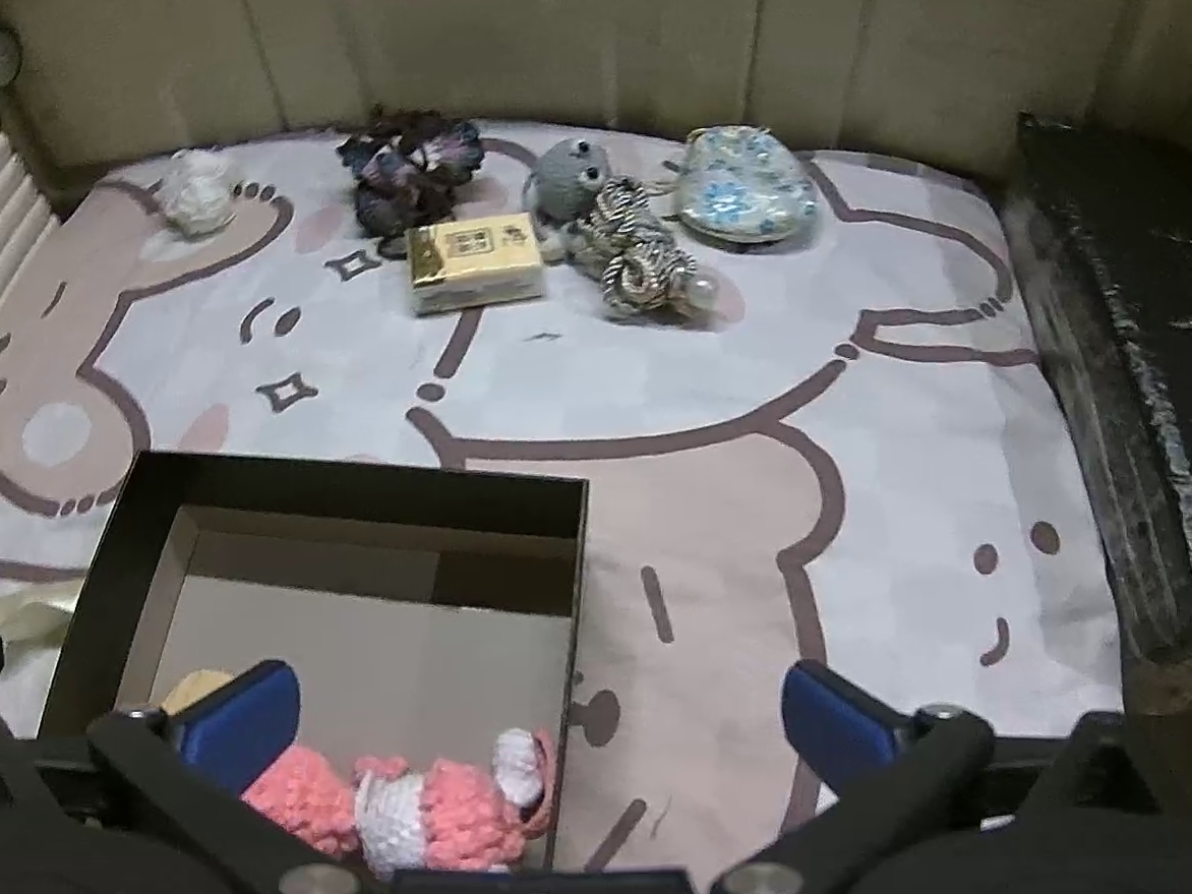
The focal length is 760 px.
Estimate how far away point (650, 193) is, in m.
0.456
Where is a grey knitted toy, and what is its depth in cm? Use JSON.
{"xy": [568, 176], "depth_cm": 41.4}
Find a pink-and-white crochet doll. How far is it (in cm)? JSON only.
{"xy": [455, 815], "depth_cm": 22.4}
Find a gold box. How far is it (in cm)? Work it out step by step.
Pixel: (488, 259)
Endpoints: (409, 272), (539, 252)
Apparent span = sqrt((539 - 409)^2 + (272 - 252)^2) = 132 px
True span: about 7.1 cm
Depth = focal length * true span / apparent span = 760 * 7.1 / 132 = 40.9 cm
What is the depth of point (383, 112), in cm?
50.0
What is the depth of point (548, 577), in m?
0.320
